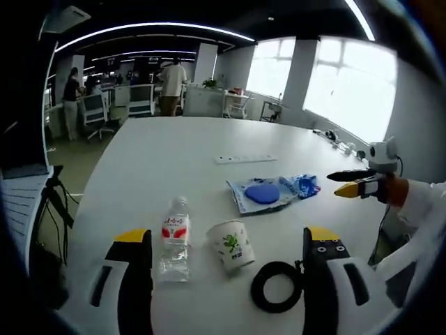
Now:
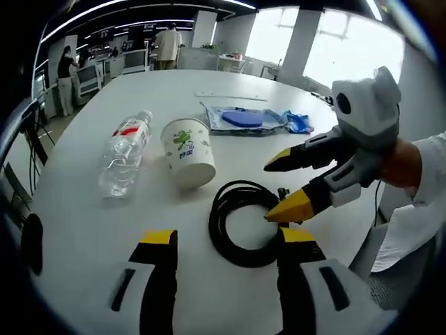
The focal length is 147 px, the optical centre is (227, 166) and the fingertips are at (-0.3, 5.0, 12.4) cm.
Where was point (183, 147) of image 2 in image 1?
[234, 250]
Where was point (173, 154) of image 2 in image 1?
[225, 254]
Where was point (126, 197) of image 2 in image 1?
[186, 280]
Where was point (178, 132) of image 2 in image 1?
[226, 236]
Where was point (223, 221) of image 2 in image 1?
[263, 289]
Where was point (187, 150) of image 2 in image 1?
[237, 252]
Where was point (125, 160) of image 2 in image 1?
[182, 256]
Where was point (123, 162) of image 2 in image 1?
[181, 257]
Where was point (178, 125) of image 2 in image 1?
[224, 228]
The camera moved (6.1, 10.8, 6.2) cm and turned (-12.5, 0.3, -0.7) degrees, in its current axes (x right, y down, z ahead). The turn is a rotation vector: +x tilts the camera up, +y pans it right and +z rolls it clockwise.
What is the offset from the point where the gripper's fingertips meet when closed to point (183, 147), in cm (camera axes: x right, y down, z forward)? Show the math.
Same point in image 1: (234, 250)
Lens distortion: too large to triangulate
Estimated depth: about 16.8 cm
Right of the camera: about -5.2 cm
Down from the camera: about -2.2 cm
Offset = (right, down, depth) - fingertips = (-5.2, -2.2, 16.8) - (-0.3, 5.0, 12.4) = (-4.9, -7.2, 4.4) cm
Would closing now pinch that exact spot? no
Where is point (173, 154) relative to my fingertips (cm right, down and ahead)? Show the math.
Same point in image 1: (225, 254)
Lens distortion: too large to triangulate
Estimated depth: about 17.0 cm
Right of the camera: about -6.6 cm
Down from the camera: about -1.4 cm
Offset = (right, down, depth) - fingertips = (-6.6, -1.4, 17.0) - (-0.3, 5.0, 12.4) = (-6.3, -6.4, 4.6) cm
Would closing now pinch that exact spot? no
